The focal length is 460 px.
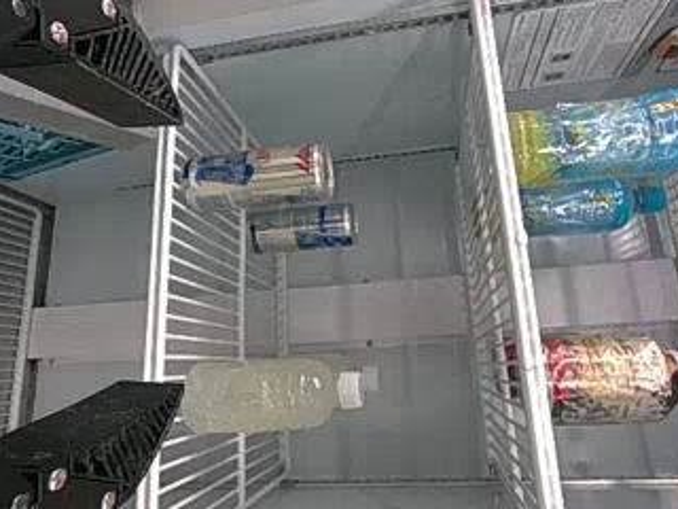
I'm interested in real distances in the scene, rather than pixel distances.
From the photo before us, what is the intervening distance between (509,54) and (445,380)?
16.85 inches

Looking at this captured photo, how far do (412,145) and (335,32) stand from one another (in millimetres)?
264

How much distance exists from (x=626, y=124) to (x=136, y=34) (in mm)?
353

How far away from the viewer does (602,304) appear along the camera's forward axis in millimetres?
613

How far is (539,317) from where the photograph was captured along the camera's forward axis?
626 millimetres

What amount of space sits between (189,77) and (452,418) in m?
0.541

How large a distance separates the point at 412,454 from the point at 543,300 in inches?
11.11

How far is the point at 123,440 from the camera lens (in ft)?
0.421

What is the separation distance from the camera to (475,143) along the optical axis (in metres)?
0.500

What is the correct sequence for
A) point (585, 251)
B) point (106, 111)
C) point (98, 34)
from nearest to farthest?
point (98, 34)
point (106, 111)
point (585, 251)

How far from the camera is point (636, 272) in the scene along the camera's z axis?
2.003 feet

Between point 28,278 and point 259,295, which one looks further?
point 28,278

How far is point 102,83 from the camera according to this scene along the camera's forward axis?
13.1 centimetres

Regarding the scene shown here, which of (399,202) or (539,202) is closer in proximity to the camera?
(539,202)

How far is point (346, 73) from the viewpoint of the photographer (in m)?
0.505

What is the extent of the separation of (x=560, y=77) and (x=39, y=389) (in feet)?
3.035

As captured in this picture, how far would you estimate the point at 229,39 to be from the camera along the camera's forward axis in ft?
1.474

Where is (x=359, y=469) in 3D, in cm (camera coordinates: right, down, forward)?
(2.9, 30.5, 65.0)

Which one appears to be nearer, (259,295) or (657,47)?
(657,47)

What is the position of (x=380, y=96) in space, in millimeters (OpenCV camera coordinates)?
(50, -190, 550)

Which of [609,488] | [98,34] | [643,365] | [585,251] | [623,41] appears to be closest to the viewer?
[98,34]

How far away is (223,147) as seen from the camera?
0.589m

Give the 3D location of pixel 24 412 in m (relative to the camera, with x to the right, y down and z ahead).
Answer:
(-0.524, 0.263, 0.772)
